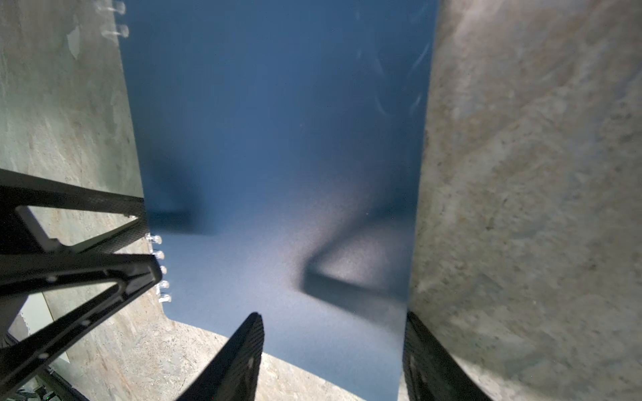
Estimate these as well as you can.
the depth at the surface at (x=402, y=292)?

10 cm.

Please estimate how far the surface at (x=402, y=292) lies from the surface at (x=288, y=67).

10 cm.

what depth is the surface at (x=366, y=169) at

9 cm.

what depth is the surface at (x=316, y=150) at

9 cm.

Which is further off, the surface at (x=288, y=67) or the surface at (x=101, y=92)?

The surface at (x=101, y=92).

